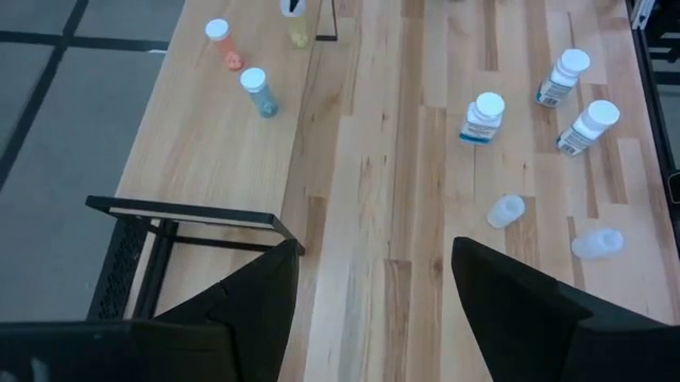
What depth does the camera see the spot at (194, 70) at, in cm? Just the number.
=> 44.5
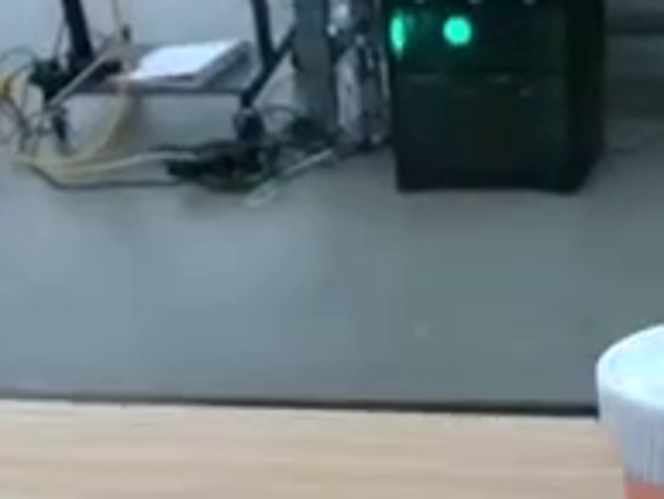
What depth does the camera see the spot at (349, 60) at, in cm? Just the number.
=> 280.8
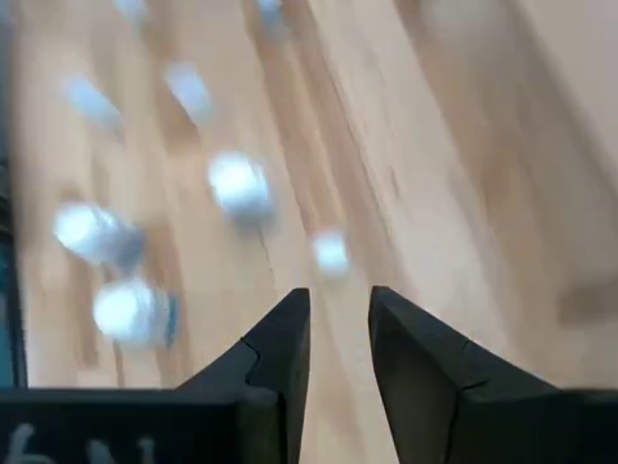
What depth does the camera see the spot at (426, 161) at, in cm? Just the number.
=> 43.3
